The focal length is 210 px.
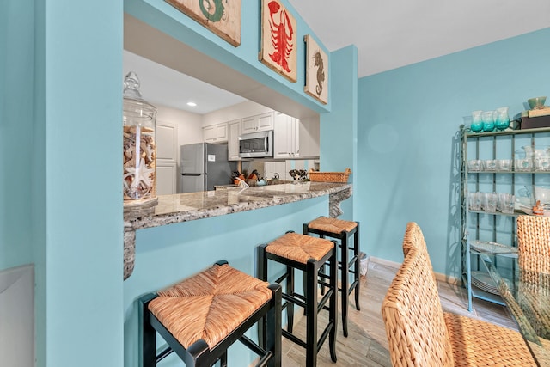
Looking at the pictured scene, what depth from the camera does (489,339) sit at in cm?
92

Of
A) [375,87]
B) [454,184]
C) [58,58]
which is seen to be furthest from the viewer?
[375,87]

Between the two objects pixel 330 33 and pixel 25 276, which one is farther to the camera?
pixel 330 33

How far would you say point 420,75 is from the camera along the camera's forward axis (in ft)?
8.34

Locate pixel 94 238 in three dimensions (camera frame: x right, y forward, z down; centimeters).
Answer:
(-44, 50, 13)

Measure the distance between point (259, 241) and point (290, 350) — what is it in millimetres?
867

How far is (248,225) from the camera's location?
1.21m

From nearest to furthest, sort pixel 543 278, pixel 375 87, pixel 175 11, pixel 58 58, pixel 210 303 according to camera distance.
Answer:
pixel 58 58 → pixel 210 303 → pixel 175 11 → pixel 543 278 → pixel 375 87

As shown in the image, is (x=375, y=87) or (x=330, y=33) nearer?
(x=330, y=33)

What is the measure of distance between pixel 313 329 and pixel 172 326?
0.75 metres

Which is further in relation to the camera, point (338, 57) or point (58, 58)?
point (338, 57)

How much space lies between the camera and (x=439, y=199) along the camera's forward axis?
8.07 feet

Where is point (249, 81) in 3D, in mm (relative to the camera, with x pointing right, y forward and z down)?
(-185, 1496, -746)

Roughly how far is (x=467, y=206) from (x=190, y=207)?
8.71 ft

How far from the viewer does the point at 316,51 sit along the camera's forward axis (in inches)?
76.5

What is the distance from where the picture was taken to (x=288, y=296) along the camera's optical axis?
1.20 meters

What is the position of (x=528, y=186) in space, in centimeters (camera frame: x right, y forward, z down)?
(250, 202, 3)

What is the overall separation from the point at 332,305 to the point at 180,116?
4.45 meters

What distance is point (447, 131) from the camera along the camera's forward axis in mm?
2393

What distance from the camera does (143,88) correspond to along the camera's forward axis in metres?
3.25

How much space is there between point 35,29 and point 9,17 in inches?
2.2

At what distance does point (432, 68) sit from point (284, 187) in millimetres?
2456

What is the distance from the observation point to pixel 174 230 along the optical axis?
0.85 metres
